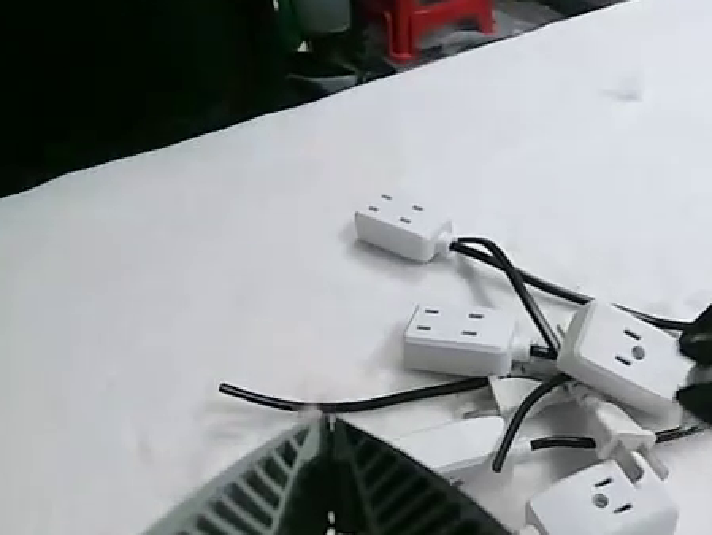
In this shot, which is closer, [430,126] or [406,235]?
[406,235]

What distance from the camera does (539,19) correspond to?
2.257 metres

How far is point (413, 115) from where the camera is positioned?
1.668 ft

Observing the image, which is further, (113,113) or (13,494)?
(113,113)

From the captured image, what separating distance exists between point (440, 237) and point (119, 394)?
0.183 meters

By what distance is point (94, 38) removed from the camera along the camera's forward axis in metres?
0.684

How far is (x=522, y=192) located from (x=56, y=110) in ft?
1.649

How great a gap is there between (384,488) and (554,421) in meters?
0.222

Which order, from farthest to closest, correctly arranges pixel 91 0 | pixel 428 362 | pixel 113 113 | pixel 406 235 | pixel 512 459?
1. pixel 113 113
2. pixel 91 0
3. pixel 406 235
4. pixel 428 362
5. pixel 512 459

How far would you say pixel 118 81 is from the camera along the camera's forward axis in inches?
28.32

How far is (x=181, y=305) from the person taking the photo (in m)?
0.394

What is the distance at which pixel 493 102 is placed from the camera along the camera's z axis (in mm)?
507

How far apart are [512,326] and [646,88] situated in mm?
264

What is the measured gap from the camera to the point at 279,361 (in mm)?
354

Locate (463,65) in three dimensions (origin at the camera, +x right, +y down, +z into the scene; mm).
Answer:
(82, -153, 551)

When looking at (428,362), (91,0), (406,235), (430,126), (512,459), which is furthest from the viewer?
(91,0)

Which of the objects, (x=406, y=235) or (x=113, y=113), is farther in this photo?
(x=113, y=113)

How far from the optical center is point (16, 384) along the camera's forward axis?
36.6cm

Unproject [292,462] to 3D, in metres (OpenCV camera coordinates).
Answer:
(-0.009, 0.029, 0.104)

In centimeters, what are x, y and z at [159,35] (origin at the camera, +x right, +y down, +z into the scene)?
(-18.8, -22.2, 70.5)

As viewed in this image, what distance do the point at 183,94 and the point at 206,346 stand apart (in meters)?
0.454

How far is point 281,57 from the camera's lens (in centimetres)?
79.4

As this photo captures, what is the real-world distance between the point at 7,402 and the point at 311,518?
12.06 inches
